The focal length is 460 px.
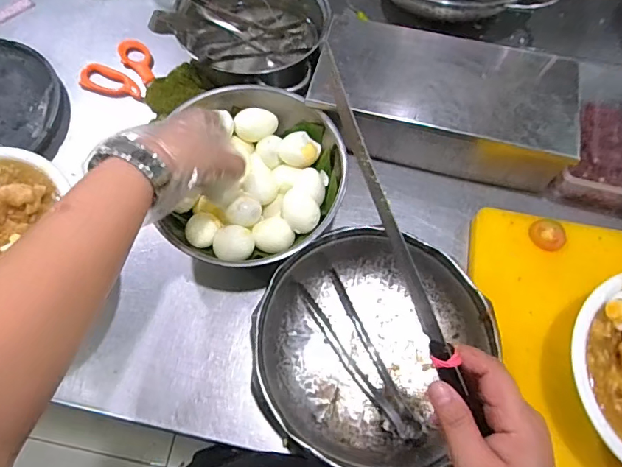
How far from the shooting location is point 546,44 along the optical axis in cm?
80.7

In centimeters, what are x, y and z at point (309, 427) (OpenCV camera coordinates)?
(-0.1, 18.9, 45.4)

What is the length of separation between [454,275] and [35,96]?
0.59m

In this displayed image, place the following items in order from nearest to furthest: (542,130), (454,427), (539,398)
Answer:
1. (454,427)
2. (539,398)
3. (542,130)

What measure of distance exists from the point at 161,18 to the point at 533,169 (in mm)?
480

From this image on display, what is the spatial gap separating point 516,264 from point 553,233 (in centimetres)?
6.0

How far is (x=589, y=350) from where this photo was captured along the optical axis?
42.6cm

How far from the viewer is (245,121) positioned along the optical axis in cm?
55.1

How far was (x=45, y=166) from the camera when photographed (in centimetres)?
51.6

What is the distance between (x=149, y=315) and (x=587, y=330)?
0.44 metres

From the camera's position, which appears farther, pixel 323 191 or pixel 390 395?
pixel 323 191

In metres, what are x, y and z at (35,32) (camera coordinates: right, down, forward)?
(-0.418, -0.304, 0.675)

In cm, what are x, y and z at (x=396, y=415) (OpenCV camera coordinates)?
(8.5, 18.2, 46.6)

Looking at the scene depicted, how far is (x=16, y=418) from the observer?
11.50 inches

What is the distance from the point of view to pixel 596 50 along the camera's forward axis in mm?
780

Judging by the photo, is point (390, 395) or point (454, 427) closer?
point (454, 427)

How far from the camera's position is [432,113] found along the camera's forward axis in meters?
0.54

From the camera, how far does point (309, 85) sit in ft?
1.77

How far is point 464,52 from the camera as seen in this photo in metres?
0.58

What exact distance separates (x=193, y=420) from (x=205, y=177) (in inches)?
9.96

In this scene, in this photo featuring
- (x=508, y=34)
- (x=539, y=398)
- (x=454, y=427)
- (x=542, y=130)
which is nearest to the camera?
(x=454, y=427)

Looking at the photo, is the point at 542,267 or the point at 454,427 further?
the point at 542,267

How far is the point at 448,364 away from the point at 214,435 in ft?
0.90
